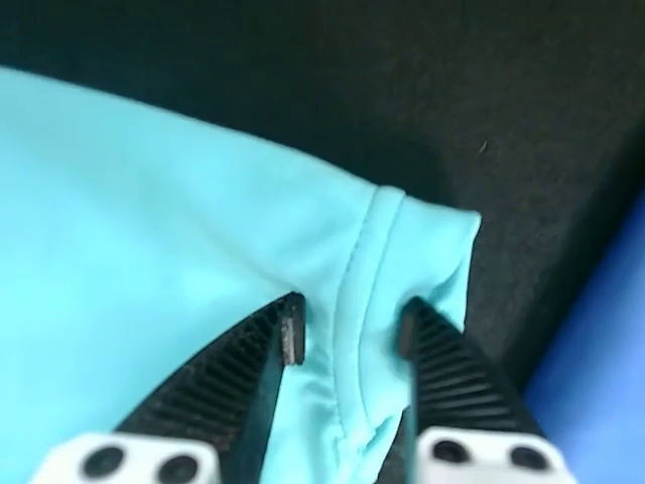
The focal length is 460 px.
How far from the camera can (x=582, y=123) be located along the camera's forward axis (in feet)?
0.444

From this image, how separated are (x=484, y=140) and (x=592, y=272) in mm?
56

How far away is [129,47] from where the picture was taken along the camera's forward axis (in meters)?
0.132

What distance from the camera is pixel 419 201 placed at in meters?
0.130

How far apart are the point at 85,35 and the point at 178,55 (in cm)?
2.7

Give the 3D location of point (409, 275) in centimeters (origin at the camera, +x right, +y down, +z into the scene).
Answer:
(2.7, 1.2, 13.2)

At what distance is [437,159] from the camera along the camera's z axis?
139 mm

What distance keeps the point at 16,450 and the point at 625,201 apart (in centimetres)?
21.9

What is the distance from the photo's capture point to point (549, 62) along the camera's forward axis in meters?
0.130

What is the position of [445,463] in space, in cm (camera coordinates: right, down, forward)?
(2.1, 3.7, 7.4)

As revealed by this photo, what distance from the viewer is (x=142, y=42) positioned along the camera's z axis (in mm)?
131

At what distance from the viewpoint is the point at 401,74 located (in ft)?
0.433

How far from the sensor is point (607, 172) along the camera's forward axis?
0.140 m

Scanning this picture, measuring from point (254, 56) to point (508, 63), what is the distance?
72 mm

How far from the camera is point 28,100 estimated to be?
0.132 metres

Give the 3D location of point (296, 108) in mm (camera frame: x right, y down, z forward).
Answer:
(-6, -38, 136)

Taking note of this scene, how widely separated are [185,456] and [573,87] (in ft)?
0.447

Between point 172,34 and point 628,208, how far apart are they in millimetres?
147
